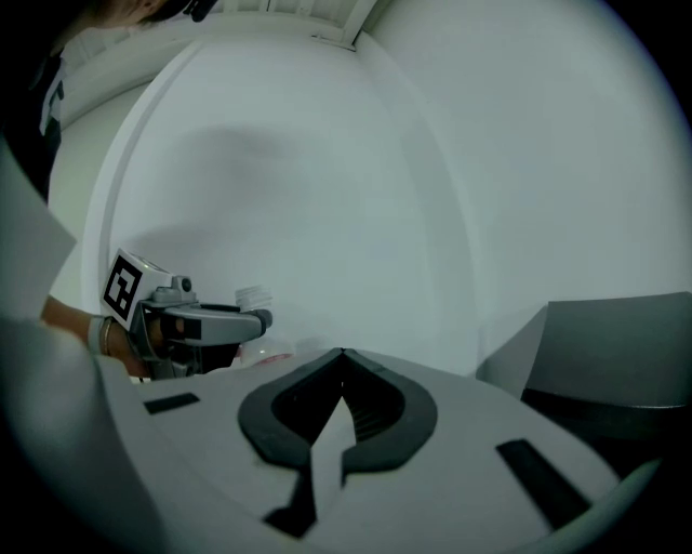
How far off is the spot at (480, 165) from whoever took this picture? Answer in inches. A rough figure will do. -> 12 inches, roughly.
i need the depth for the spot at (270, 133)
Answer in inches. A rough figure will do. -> Depth: 14 inches.
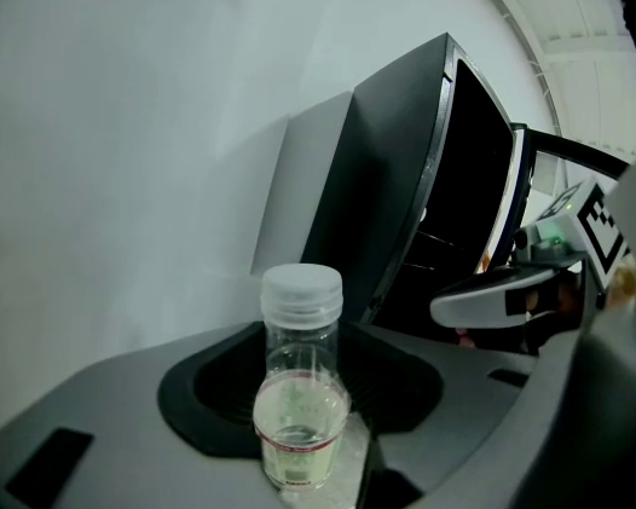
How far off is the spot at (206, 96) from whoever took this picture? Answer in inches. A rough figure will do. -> 11 inches, roughly.
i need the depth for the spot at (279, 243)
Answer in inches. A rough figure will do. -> Depth: 23 inches.
